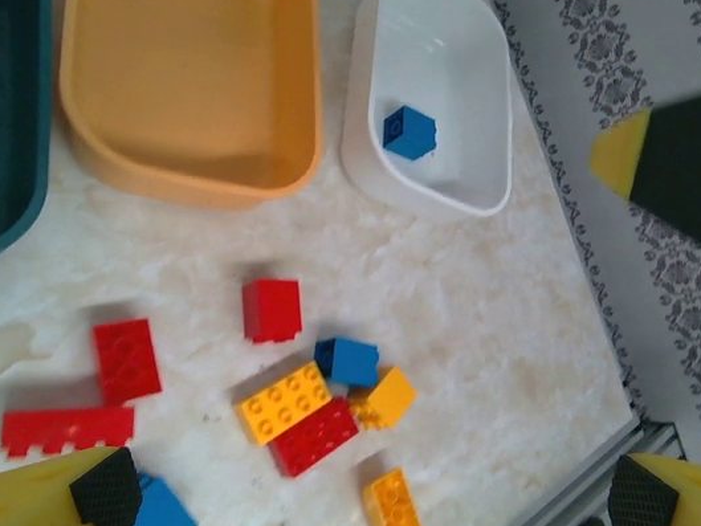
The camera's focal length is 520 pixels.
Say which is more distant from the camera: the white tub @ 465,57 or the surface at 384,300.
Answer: white tub @ 465,57
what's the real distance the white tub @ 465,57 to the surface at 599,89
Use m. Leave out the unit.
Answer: 0.215
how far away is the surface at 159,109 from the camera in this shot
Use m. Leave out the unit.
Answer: 0.386
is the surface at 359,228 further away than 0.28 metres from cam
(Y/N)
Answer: Y
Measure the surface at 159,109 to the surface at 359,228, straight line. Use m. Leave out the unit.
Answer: 0.184
